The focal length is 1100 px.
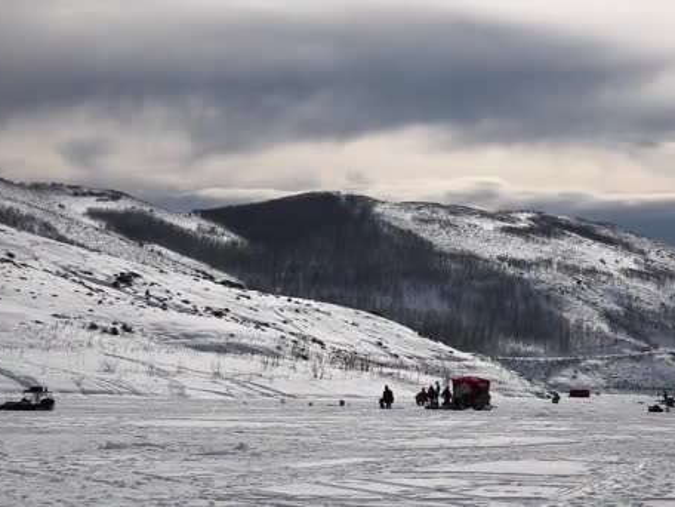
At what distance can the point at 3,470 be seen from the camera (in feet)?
76.0

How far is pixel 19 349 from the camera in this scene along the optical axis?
7225cm

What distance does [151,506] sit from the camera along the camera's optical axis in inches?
730

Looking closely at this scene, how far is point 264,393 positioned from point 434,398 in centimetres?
1192

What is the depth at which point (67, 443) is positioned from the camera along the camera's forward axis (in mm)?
29741

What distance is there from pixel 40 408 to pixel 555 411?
97.3 ft

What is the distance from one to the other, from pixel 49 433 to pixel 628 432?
21.0 metres

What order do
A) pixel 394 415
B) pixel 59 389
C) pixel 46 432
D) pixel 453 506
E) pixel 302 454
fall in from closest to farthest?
pixel 453 506 → pixel 302 454 → pixel 46 432 → pixel 394 415 → pixel 59 389

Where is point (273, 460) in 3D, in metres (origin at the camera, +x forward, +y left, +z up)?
(26.64, 1.56, -4.99)

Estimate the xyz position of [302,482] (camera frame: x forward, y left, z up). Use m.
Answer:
(22.30, 0.70, -4.63)

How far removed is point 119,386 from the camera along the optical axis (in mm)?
63699

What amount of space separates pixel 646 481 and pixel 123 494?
1080 cm

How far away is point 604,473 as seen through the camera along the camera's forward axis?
24462 millimetres

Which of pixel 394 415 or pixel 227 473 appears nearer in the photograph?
pixel 227 473

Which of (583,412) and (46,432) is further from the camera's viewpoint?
(583,412)

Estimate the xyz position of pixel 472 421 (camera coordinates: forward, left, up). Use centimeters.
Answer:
(4647, -573, -711)

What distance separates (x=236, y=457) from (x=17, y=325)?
184 feet

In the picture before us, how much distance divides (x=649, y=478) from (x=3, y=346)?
56530 millimetres

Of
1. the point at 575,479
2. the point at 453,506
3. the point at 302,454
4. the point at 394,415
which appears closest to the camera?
the point at 453,506

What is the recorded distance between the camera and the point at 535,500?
19800 mm

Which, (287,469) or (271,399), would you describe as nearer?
(287,469)

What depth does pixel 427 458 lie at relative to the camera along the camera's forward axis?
90.2ft

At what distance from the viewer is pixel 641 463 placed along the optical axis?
27.2 m
